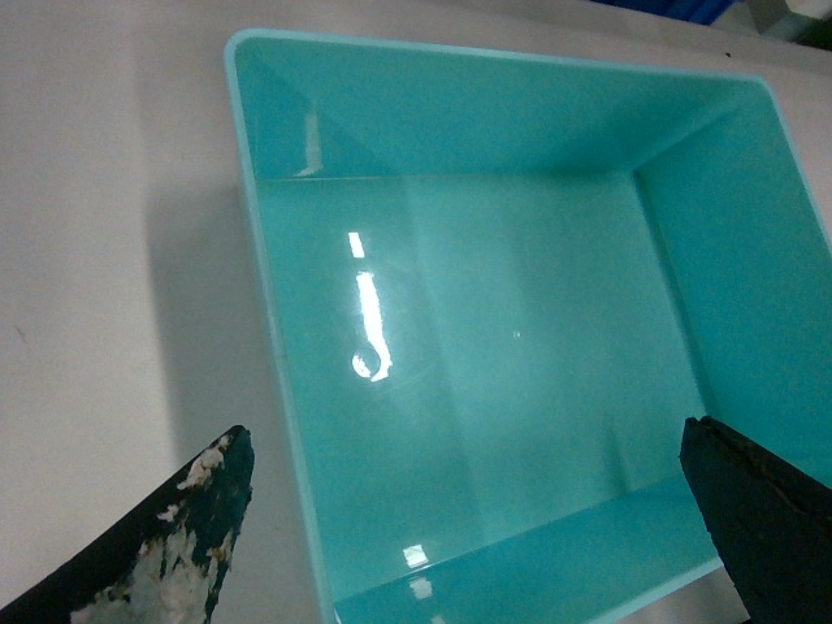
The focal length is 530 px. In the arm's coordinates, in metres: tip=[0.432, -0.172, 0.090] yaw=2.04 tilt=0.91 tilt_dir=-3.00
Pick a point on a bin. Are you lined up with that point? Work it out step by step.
Bin: at (494, 338)
Spot straight below the gripper: (315, 475)
Gap right in the image ≈ 0.102 m
Gap up in the image ≈ 0.078 m
Image right, in the arm's axes = (cos(yaw), sin(yaw)) = (cos(2.04), sin(2.04)) = (-0.452, 0.892)
Image up, in the arm's axes = (-sin(yaw), cos(yaw)) = (-0.892, -0.452)
Move = gap right × image right + gap up × image up = 0.102 × (-0.452, 0.892) + 0.078 × (-0.892, -0.452) = (-0.116, 0.056) m
Goal = tip + move = (0.432, -0.172) + (-0.116, 0.056) = (0.316, -0.116) m
Distance to move = √((-0.116)² + 0.056²) = 0.129 m
Lined up (within 0.02 m)? 0.129 ≥ 0.02, so no
